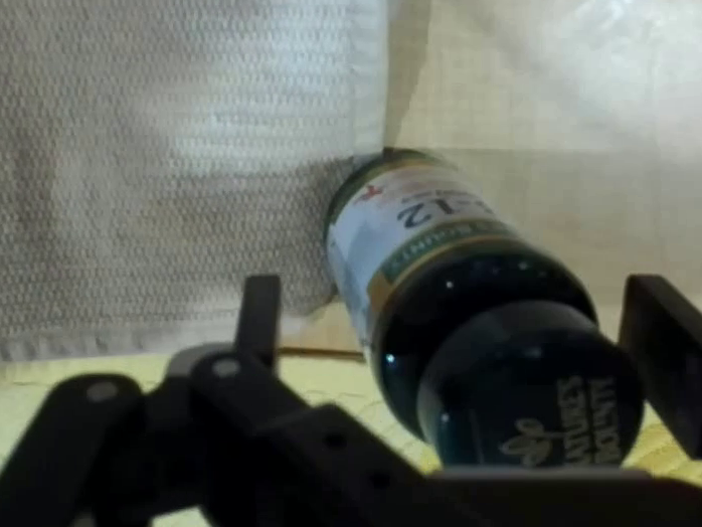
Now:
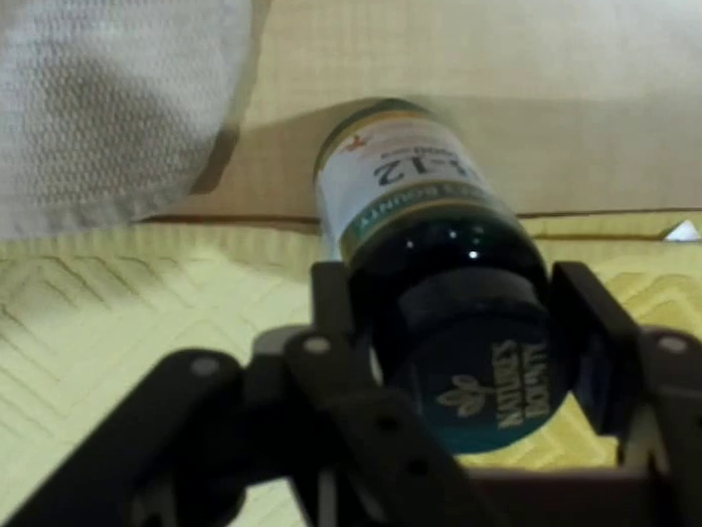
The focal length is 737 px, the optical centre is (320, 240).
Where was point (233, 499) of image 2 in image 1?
on the gripper
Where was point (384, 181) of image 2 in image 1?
moved
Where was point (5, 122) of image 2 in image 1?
[113, 248]
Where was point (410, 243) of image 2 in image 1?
moved
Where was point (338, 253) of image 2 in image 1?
moved
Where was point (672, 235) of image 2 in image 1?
out of view
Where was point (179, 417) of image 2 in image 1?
on the gripper
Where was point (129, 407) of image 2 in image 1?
on the gripper
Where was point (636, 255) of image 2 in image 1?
out of view
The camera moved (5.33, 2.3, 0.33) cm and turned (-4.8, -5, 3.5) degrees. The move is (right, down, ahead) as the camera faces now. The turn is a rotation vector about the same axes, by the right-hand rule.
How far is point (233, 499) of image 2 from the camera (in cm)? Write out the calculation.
Same point in image 1: it moves with the camera, so can't triangulate
Depth by eye ~ 12.1 cm
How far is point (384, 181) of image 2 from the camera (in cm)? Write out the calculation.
Same point in image 1: it moved, so can't triangulate
Depth by eye ~ 18.6 cm
